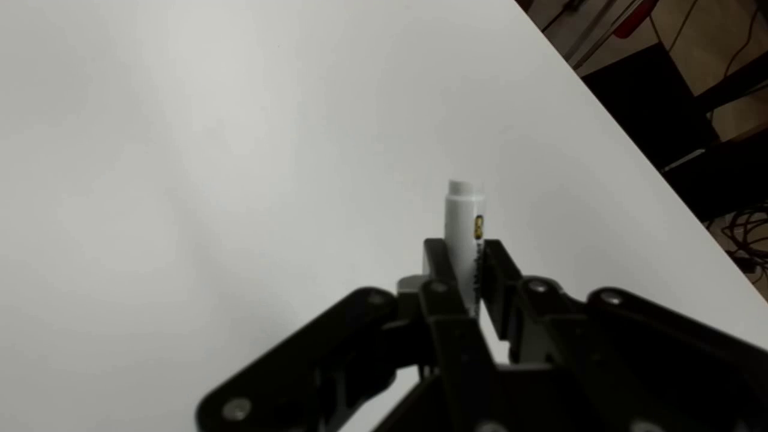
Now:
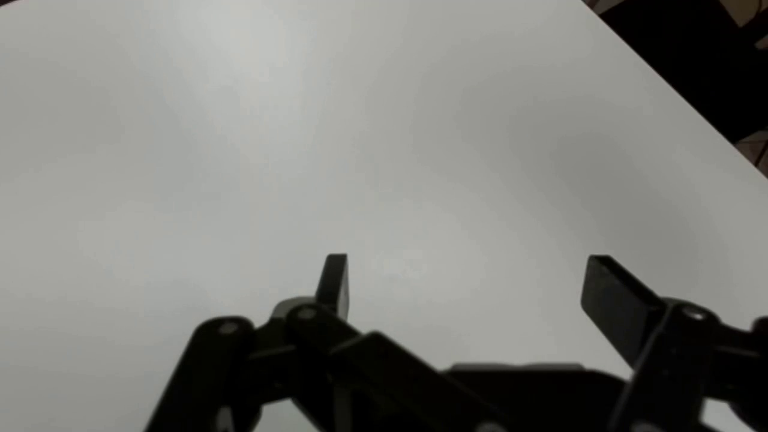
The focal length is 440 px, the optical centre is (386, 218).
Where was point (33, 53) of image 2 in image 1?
out of view
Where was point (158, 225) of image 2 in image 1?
[116, 285]
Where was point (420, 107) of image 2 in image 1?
[417, 170]
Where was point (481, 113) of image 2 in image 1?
[477, 181]
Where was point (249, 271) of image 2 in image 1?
[220, 345]
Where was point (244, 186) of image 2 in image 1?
[222, 245]
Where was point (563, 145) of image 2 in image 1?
[555, 221]
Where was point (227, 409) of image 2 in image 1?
on the gripper
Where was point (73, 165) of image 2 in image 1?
[20, 207]
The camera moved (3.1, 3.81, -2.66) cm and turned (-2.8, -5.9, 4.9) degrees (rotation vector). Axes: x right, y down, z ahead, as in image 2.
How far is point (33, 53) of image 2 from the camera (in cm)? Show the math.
In image 1: out of view, so can't triangulate
Estimated depth ≈ 36.0 cm
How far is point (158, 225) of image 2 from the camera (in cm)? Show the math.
In image 1: (116, 285)
Lens distortion: small
Corrected for the turn = (116, 285) rotated by (2.8, 5.9, -4.9) degrees = (182, 280)
Disparity in y = 280 - 225 = 55 px
Pixels from centre = 280 - 218 = 62 px
Depth = (focal length × move down - pixels from centre × move ahead) / disparity = (440 × 3.81 - 62 × (-2.66)) / 55 = (1676.4 - (-164.92)) / 55 = 1841.32 / 55 = 33.5 cm
